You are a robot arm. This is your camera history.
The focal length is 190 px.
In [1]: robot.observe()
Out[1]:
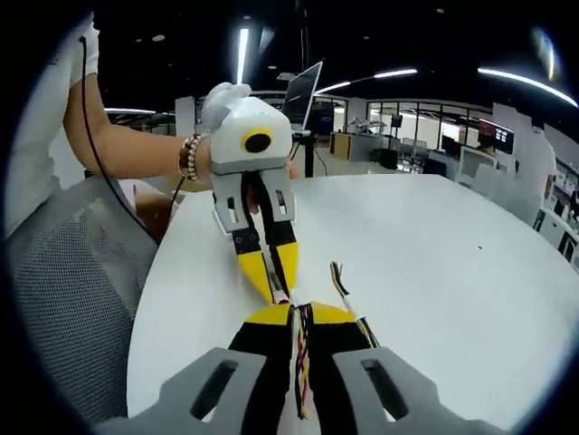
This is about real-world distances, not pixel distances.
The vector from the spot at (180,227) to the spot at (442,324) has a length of 456 millimetres.
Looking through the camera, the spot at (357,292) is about 206 millimetres away.
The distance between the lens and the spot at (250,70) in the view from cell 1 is 3763 millimetres.
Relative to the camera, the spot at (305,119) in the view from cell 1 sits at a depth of 514 millimetres.
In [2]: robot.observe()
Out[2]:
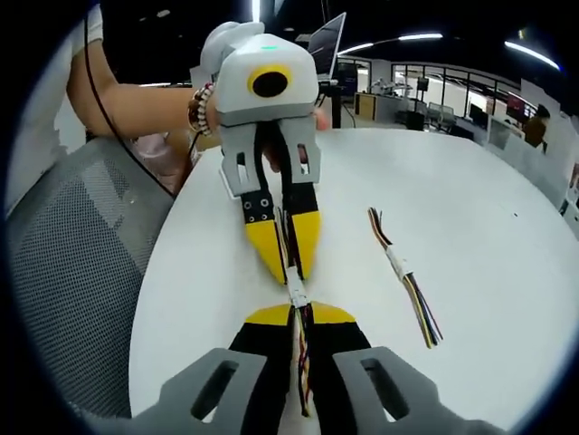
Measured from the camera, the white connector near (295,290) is 131 millimetres away.
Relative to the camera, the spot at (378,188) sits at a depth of 252 millimetres.
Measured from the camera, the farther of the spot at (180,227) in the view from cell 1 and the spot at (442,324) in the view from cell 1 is the spot at (180,227) in the view from cell 1.
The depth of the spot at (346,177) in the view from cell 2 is 283 millimetres.
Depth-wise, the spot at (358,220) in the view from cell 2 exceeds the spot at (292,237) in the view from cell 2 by 61 millimetres.
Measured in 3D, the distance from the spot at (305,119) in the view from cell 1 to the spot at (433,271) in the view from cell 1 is 508 millimetres.
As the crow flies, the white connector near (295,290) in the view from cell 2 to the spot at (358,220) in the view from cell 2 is 112 millimetres.
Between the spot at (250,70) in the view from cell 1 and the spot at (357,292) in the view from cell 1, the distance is 5509 millimetres.
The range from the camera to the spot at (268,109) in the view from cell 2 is 125 millimetres.
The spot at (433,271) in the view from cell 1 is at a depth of 224 millimetres.
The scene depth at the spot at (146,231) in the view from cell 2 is 213 millimetres.
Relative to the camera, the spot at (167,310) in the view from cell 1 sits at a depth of 168 millimetres.
